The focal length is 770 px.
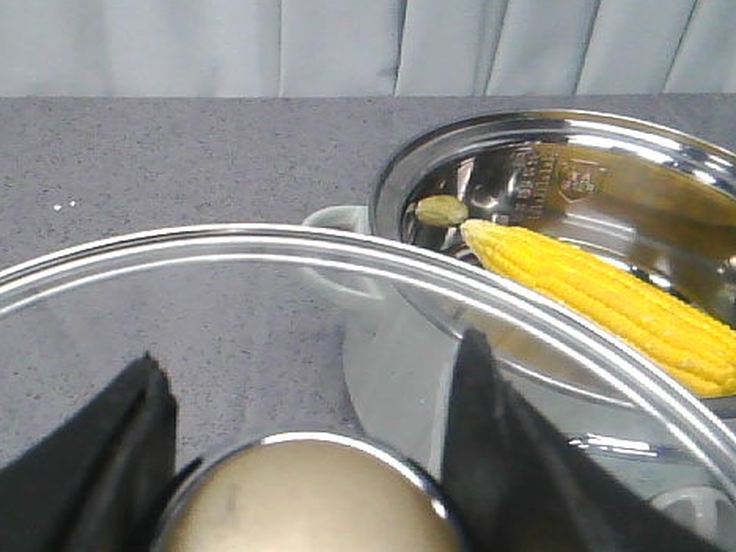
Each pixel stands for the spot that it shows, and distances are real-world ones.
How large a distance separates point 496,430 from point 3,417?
397 mm

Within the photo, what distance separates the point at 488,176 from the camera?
475mm

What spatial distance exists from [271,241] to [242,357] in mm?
282

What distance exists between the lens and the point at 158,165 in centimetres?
64.4

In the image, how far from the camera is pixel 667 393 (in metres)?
0.186

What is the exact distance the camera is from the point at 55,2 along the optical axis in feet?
2.164

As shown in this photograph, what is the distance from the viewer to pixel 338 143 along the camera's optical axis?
0.692 m

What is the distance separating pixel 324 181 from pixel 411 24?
18.8cm

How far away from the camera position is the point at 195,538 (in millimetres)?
95

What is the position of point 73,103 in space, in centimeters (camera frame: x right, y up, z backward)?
(-27.9, 16.4, -71.5)

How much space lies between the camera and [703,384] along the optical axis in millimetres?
379

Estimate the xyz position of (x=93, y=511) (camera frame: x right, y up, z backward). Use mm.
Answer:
(-30, -26, -84)

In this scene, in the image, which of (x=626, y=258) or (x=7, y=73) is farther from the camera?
(x=7, y=73)

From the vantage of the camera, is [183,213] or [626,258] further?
[183,213]

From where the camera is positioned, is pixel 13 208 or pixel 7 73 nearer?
pixel 13 208

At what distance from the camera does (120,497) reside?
91 mm

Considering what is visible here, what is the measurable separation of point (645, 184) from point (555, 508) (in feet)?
1.388

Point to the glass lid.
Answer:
(60, 299)
